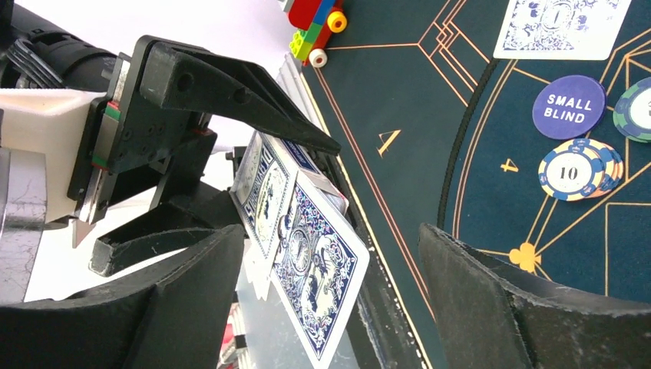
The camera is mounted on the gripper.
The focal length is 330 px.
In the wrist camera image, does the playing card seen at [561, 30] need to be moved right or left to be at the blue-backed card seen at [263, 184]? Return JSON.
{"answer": "left"}

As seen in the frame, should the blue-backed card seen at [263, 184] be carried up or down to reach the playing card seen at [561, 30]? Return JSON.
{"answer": "up"}

